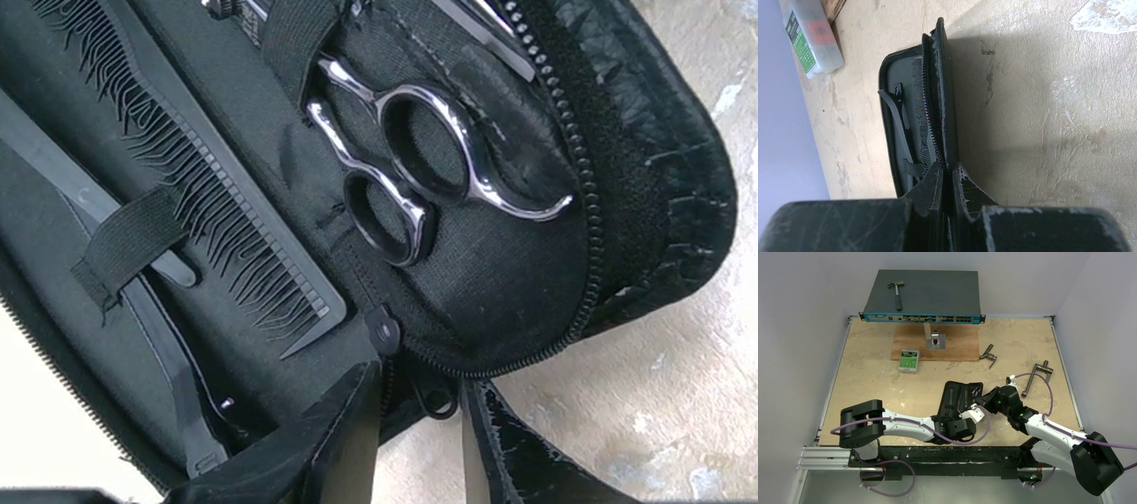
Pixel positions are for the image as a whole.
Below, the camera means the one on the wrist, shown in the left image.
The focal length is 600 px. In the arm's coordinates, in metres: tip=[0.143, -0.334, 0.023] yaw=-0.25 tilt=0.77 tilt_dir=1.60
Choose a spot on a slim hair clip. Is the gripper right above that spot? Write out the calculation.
Slim hair clip: at (9, 124)
Where the gripper would land: (420, 377)
Gap right in the image: about -0.110 m
Gap up in the image: about 0.064 m
Image right, in the arm's axes = (cos(yaw), sin(yaw)) = (cos(-0.25), sin(-0.25)) = (0.969, -0.247)
Image up, in the arm's axes = (-sin(yaw), cos(yaw)) = (0.247, 0.969)
Move = gap right * image right + gap up * image up = -0.110 * (0.969, -0.247) + 0.064 * (0.247, 0.969) = (-0.091, 0.089) m
Goal = tip + move = (0.143, -0.334) + (-0.091, 0.089) = (0.052, -0.245) m
Length of the move = sqrt((-0.091)^2 + 0.089^2) = 0.127 m
Lined up (within 0.02 m)? 0.127 >= 0.02, so no
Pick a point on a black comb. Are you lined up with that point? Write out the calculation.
Black comb: at (183, 166)
Where the gripper would land: (420, 377)
Gap right in the image: about -0.066 m
Gap up in the image: about 0.052 m
Image right, in the arm's axes = (cos(yaw), sin(yaw)) = (cos(-0.25), sin(-0.25)) = (0.969, -0.247)
Image up, in the arm's axes = (-sin(yaw), cos(yaw)) = (0.247, 0.969)
Move = gap right * image right + gap up * image up = -0.066 * (0.969, -0.247) + 0.052 * (0.247, 0.969) = (-0.051, 0.067) m
Goal = tip + move = (0.143, -0.334) + (-0.051, 0.067) = (0.092, -0.267) m
Length of the move = sqrt((-0.051)^2 + 0.067^2) = 0.084 m
Lined up (within 0.02 m)? 0.084 >= 0.02, so no
